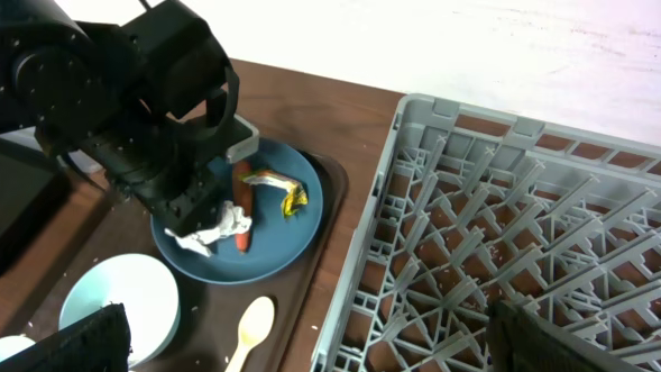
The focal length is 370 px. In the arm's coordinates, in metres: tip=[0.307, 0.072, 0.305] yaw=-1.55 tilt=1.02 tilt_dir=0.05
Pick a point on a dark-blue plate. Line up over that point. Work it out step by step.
Dark-blue plate: pixel (283, 236)
Going straight down, the gripper lands: below the image
Gap right in the image ≈ -0.037 m
Gap up in the image ≈ 0.191 m
Image right, in the arm's axes = (cos(yaw), sin(yaw)) = (cos(-1.55), sin(-1.55)) = (0.021, -1.000)
Image up, in the arm's axes = (-sin(yaw), cos(yaw)) = (1.000, 0.021)
Move = gap right · image right + gap up · image up = -0.037 · (0.021, -1.000) + 0.191 · (1.000, 0.021) = (0.190, 0.041) m
New position = tip + move = (0.307, 0.072) + (0.190, 0.041) = (0.497, 0.113) m
Length of the move = √(0.190² + 0.041²) = 0.194 m
Lined up to begin with (within 0.02 m)? 0.194 ≥ 0.02, so no
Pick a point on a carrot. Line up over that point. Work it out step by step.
Carrot: pixel (242, 192)
Going straight down, the gripper lands: below the image
Gap right in the image ≈ -0.087 m
Gap up in the image ≈ 0.239 m
Image right, in the arm's axes = (cos(yaw), sin(yaw)) = (cos(-1.55), sin(-1.55)) = (0.021, -1.000)
Image up, in the arm's axes = (-sin(yaw), cos(yaw)) = (1.000, 0.021)
Move = gap right · image right + gap up · image up = -0.087 · (0.021, -1.000) + 0.239 · (1.000, 0.021) = (0.237, 0.092) m
New position = tip + move = (0.307, 0.072) + (0.237, 0.092) = (0.544, 0.164) m
Length of the move = √(0.237² + 0.092²) = 0.254 m
Lined up to begin with (within 0.02 m)? 0.254 ≥ 0.02, so no
